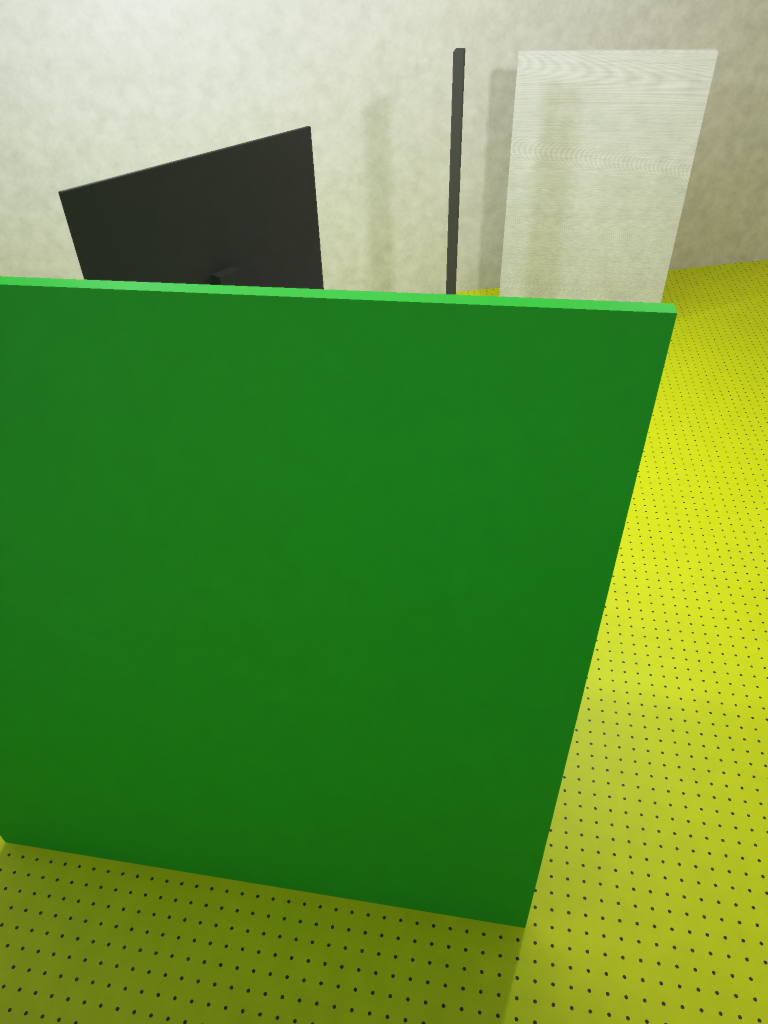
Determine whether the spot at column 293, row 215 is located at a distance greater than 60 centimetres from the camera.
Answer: yes
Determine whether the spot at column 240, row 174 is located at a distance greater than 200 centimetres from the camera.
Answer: no
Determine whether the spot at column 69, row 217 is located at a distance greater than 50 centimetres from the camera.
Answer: yes
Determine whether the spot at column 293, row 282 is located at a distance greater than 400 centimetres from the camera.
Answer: no
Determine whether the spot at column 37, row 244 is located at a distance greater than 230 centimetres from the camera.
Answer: yes
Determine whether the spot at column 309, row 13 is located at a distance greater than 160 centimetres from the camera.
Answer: yes
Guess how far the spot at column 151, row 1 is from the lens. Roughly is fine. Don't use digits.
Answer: two hundred eighty-six centimetres
